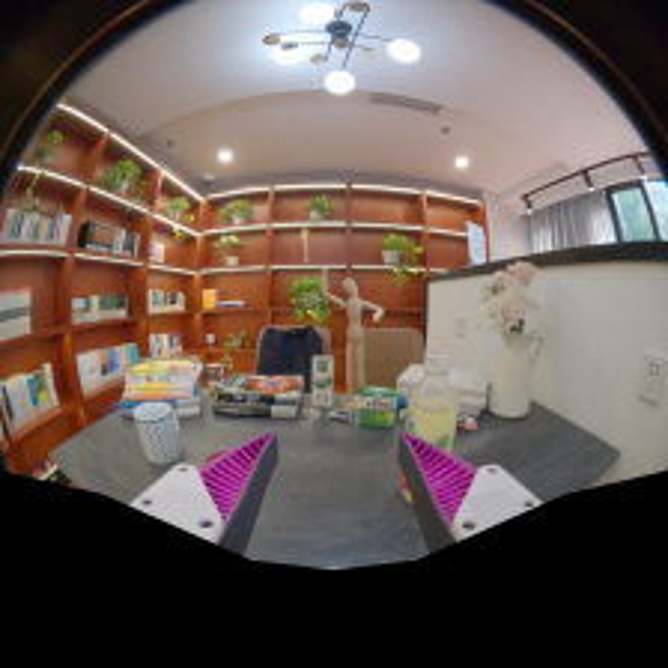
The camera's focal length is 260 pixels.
Estimate depth: the grey table at (329, 508). Reply in plain English.
Answer:
As far as I can tell, the grey table at (329, 508) is 29.7 centimetres from the camera.
is the pale cup at (156, 430) further away than 64 centimetres from cam
(Y/N)
Answer:
N
Which sits in front relative to the camera, the spot at (338, 126) or the chair at (290, 350)? Reply in plain English.
Answer:
The spot at (338, 126) and the chair at (290, 350) differ in depth, and the closer of them is the chair at (290, 350).
